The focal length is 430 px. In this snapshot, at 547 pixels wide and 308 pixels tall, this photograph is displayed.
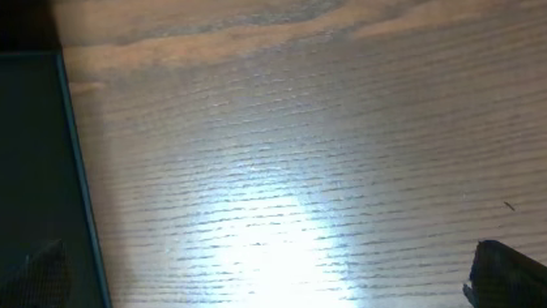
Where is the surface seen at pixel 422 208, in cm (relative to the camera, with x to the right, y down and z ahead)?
(7.7, 2.8, 22.2)

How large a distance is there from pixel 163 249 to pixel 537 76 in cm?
22.0

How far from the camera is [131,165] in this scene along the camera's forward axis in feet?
0.814

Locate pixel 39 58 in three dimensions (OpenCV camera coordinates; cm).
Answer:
(-12.7, -5.2, 22.3)

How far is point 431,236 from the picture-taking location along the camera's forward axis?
0.740 ft

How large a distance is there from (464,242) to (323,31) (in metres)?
0.130

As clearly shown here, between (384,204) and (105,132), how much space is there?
16.2 cm

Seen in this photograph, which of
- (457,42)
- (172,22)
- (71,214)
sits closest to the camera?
(457,42)

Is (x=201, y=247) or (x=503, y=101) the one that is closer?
(x=503, y=101)

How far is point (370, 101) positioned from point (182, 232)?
0.132 meters

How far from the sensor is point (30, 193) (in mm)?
219

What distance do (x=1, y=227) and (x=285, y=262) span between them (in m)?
0.145

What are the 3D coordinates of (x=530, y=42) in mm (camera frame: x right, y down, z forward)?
(118, -51, 192)

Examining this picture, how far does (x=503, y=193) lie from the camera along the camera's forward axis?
21.3cm

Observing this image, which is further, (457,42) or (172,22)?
(172,22)

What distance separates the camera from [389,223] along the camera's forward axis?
22.8 cm

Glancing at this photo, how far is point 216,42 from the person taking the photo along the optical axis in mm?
219

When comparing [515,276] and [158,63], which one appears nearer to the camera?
[515,276]

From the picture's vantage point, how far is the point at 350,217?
231 millimetres

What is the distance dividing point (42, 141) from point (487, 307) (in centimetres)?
22.3

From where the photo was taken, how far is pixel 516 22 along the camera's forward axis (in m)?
0.190

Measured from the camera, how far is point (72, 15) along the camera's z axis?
0.754 ft

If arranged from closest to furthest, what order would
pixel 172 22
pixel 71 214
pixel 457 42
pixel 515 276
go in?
pixel 515 276 → pixel 457 42 → pixel 172 22 → pixel 71 214
